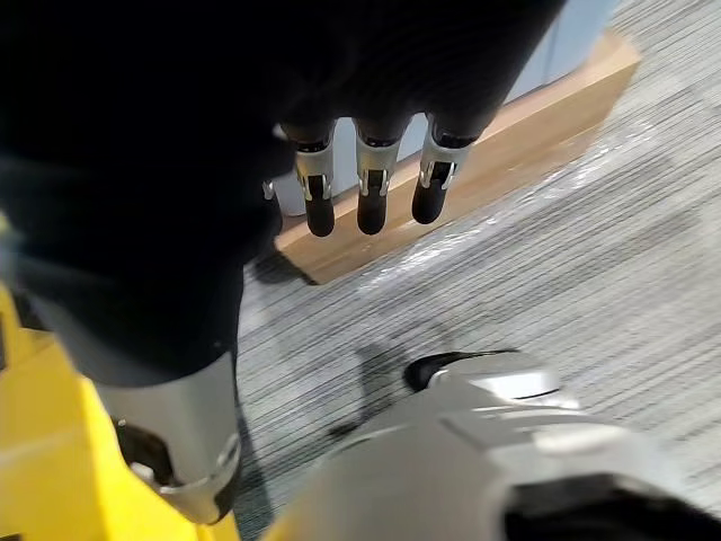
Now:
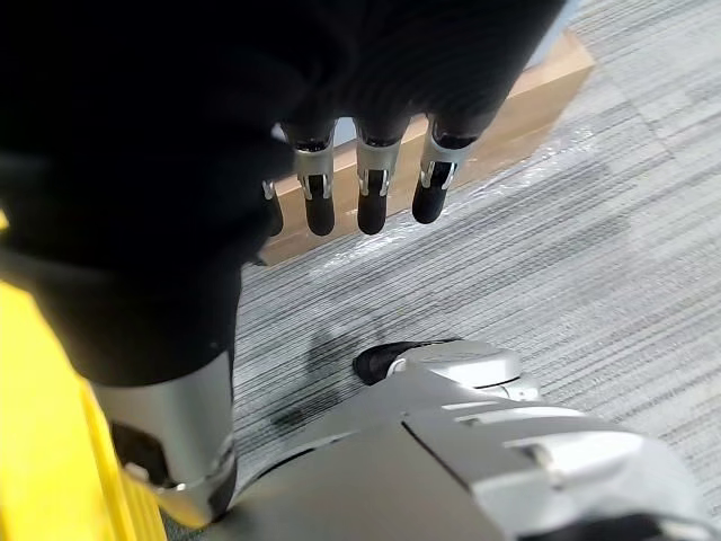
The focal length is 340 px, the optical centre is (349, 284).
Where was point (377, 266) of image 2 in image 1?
[425, 279]
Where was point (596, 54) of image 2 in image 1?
[646, 43]
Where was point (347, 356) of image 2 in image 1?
[398, 369]
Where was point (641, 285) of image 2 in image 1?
[717, 285]
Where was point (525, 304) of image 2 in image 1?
[585, 311]
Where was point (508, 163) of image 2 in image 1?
[558, 166]
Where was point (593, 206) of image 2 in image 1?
[656, 202]
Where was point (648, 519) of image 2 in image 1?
moved
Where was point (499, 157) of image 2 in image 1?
[547, 159]
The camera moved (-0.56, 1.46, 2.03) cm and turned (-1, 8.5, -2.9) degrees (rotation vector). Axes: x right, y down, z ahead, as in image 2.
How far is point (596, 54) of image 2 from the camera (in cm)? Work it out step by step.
Same point in image 1: (646, 43)
Lens distortion: too large to triangulate
Depth by eye: about 59.7 cm
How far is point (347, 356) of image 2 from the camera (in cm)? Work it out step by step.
Same point in image 1: (398, 369)
Lens distortion: small
Without the rotation = (398, 369) rotated by (1, -8.5, 2.9) degrees = (343, 363)
Disparity in y = 363 - 356 = 7 px, too small to triangulate
Depth by eye: about 55.3 cm
